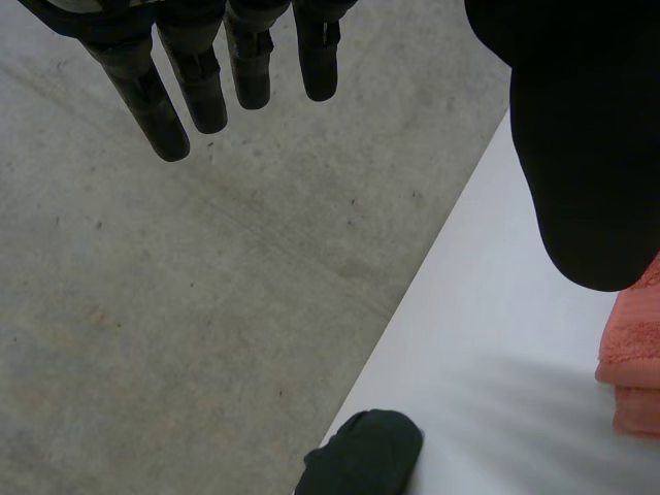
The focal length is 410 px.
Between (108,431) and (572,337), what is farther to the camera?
(108,431)

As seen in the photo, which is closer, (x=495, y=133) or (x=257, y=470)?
(x=257, y=470)

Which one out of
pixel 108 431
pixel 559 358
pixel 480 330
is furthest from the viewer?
pixel 108 431

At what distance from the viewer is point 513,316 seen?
395 mm

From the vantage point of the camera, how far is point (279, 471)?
64.9 centimetres

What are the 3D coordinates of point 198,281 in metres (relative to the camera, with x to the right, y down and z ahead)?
(-0.214, 0.049, 0.655)

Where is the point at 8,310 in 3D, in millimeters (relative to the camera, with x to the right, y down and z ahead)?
(-475, 88, 591)

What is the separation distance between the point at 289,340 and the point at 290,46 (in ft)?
1.73

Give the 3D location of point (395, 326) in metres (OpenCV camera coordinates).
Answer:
(0.107, 0.125, 0.670)

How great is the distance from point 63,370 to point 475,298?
1.956ft

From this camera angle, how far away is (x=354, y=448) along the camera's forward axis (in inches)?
13.66

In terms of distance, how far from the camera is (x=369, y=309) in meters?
0.71

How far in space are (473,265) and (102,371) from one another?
56.5 cm

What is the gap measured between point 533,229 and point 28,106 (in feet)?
2.46

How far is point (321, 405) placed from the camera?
674mm

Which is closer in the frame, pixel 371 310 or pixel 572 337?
pixel 572 337

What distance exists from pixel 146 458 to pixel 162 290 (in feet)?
0.84

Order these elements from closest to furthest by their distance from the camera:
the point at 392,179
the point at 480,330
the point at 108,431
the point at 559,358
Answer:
1. the point at 559,358
2. the point at 480,330
3. the point at 108,431
4. the point at 392,179

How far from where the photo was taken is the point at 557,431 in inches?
10.94

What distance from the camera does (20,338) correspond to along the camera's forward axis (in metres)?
0.59

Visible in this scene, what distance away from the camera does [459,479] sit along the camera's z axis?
1.089 feet

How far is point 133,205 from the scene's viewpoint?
64.6 cm

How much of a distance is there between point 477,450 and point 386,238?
17.43 inches
